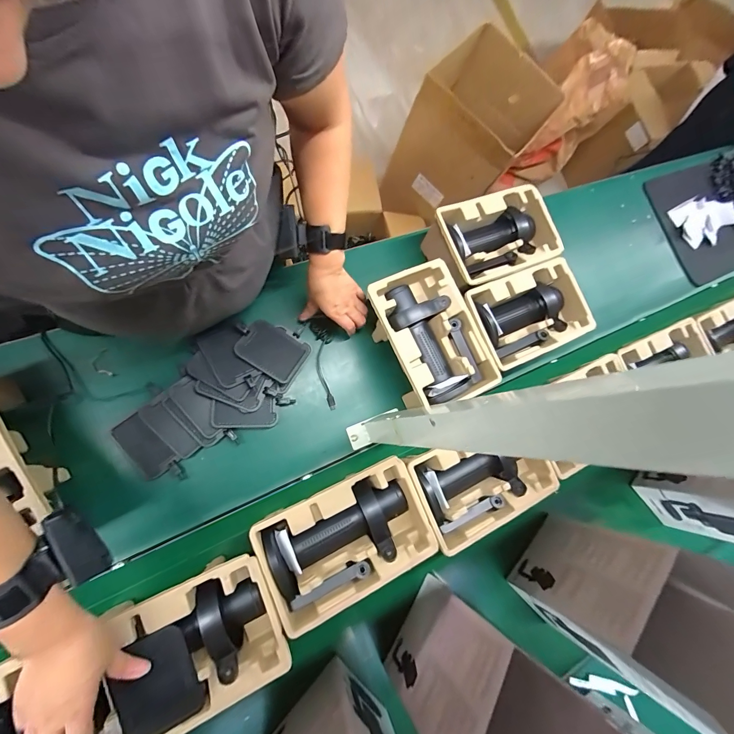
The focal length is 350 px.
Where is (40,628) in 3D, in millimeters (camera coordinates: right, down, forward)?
(-288, 231, 306)

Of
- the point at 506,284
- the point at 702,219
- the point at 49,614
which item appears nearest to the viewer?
the point at 49,614

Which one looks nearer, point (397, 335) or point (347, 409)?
point (397, 335)

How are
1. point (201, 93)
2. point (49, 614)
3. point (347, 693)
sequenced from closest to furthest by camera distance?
point (201, 93) < point (49, 614) < point (347, 693)

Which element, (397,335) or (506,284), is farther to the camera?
(506,284)

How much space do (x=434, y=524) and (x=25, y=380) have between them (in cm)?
61.0

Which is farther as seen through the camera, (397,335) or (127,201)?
(397,335)

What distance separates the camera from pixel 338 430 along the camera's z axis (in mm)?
592

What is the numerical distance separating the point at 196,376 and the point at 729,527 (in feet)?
3.01

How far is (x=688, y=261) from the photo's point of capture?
34.09 inches

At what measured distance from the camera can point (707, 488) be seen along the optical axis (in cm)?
60.5

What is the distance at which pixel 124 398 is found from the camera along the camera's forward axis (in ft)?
1.72

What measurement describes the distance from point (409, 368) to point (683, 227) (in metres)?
0.90

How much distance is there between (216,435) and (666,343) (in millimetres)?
823

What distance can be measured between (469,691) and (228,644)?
28.7cm

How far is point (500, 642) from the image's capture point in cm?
39.6

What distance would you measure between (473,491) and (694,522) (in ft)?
1.51

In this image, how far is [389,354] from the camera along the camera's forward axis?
0.64 metres

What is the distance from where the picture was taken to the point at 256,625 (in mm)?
468

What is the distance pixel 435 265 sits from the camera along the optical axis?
572mm

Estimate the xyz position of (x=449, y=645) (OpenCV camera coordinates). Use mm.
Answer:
(109, 366, 456)

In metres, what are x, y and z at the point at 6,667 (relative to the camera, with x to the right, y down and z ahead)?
(-0.375, 0.312, 0.361)

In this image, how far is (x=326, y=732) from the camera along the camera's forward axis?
42.5cm
